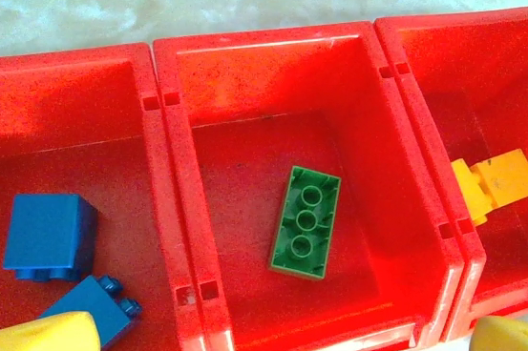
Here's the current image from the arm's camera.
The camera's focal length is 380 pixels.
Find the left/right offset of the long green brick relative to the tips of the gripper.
The left/right displacement of the long green brick relative to the tool tip is 1.1 cm right.
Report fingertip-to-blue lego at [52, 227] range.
Measured from the fingertips, the blue lego at [52, 227] is 15.4 cm away.
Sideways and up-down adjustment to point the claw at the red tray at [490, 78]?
To center the red tray at [490, 78] on the tool axis, the gripper moves 14.8 cm right and 3.1 cm up.
